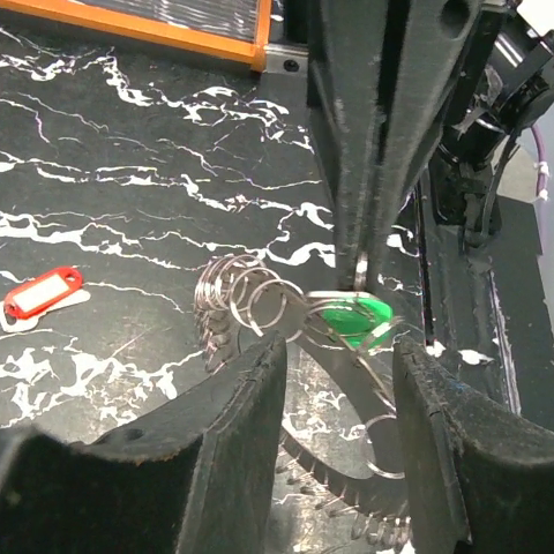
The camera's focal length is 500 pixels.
To crop this photo so the red key seen at (x=40, y=292) is cut out but the green key seen at (x=354, y=317) stays in, which side should be trimmed: right or left?
left
If the red key seen at (x=40, y=292) were moved to exactly where the green key seen at (x=354, y=317) is, would it look smaller in the photo?
no
If the camera image were flipped horizontally, on which side of the green key seen at (x=354, y=317) would the red key seen at (x=40, y=292) appear, left or right?
right
